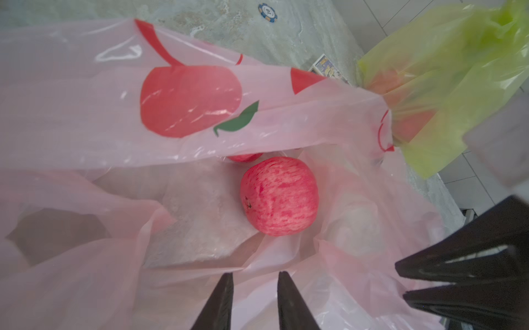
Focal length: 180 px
Is the round red apple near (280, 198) more than 19 centimetres from the gripper's fingertips in a straight line?
A. Yes
B. No
B
If the robot moves its gripper to the left, does the gripper head away from the pink bag near (125, 282)?
A. Yes
B. No
B
In the displayed image, does the round red apple lie down or up relative to the pink bag near (125, 282)?
A. up
B. down
A
Advancing 1.5 centimetres: do the gripper fingertips stop short of the pink bag near (125, 282)?
A. Yes
B. No
A
